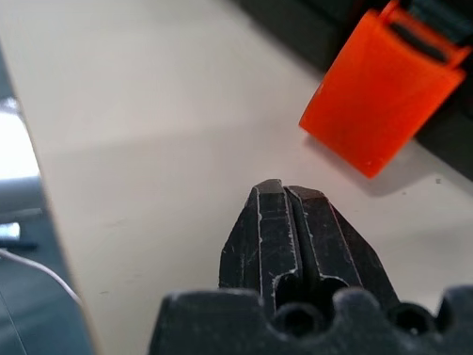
Input: How long is the orange plastic latch, in inches? Just the number.
Output: 1.5
